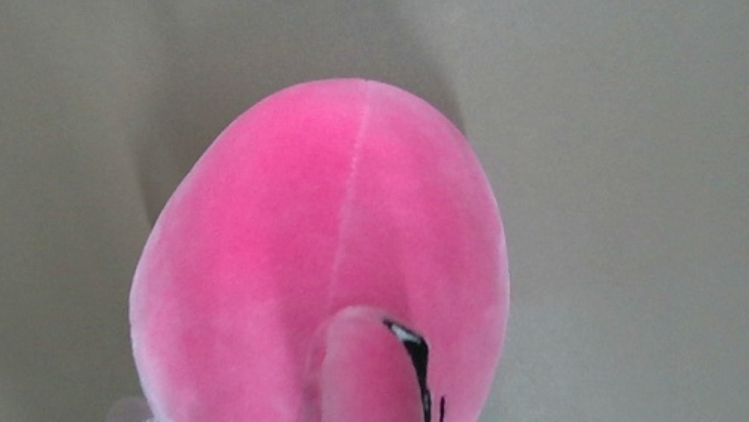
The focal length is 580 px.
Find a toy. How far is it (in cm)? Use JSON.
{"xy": [329, 285], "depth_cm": 16.5}
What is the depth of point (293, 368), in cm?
16.0
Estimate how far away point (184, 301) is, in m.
0.166
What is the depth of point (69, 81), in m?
0.266
